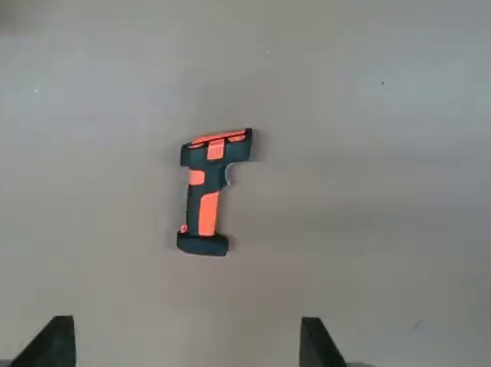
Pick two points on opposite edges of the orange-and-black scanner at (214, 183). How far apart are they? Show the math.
Actual size ≈ 18.4 cm
Edges: (211, 254), (217, 134)
Apparent size = √((217 - 211)² + (254 - 134)²) = 120 px
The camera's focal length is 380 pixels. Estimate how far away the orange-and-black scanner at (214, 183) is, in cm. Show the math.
Depth = focal length × actual size / apparent size = 380 × 18.4 / 120 = 58.3 cm
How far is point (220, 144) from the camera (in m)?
0.542
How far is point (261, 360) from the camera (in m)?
0.652
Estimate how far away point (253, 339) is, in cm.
64.4
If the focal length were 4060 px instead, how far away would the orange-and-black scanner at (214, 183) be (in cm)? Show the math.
Depth = focal length × actual size / apparent size = 4060 × 18.4 / 120 = 622.5 cm
